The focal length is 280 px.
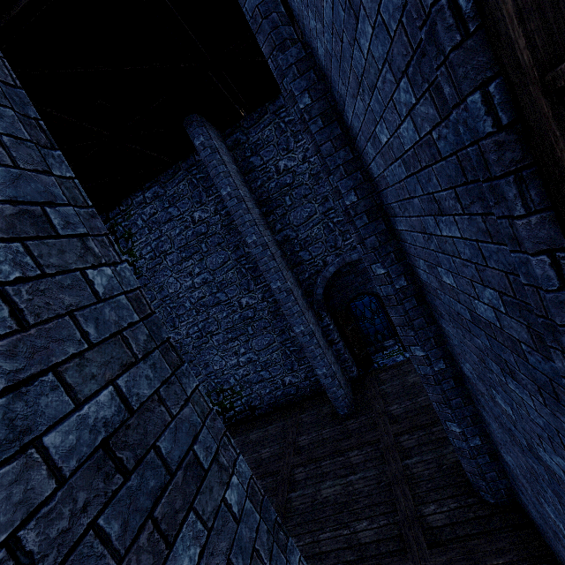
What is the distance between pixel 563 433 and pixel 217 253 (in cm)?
961

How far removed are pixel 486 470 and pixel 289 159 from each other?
9019 millimetres

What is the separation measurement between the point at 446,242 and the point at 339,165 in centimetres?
227

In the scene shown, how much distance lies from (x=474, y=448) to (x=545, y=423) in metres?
3.29

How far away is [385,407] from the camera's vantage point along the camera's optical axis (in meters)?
8.42

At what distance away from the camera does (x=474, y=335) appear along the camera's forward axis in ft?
9.17

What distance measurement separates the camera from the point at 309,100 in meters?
3.96

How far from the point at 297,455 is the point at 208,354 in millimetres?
5014

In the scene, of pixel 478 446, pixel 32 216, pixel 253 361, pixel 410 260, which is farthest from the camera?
pixel 253 361

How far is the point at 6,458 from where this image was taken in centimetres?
90

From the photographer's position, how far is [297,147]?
9.08 m

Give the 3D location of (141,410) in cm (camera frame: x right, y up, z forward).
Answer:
(-70, -64, 141)

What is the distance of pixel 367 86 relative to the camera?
7.89 ft

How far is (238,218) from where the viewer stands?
8.00 metres

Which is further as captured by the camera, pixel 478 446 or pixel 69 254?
pixel 478 446

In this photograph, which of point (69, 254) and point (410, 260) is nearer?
point (69, 254)

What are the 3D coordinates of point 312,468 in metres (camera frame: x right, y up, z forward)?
(0.82, -5.02, 7.63)

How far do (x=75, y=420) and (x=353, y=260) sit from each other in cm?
906

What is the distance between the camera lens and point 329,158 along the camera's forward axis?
13.4 feet

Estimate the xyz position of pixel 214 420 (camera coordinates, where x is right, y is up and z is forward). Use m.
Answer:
(-0.46, -0.92, 1.89)

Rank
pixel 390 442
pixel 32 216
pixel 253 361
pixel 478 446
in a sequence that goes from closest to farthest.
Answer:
pixel 32 216
pixel 478 446
pixel 390 442
pixel 253 361

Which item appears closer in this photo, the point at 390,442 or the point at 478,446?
the point at 478,446

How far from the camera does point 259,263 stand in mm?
8273
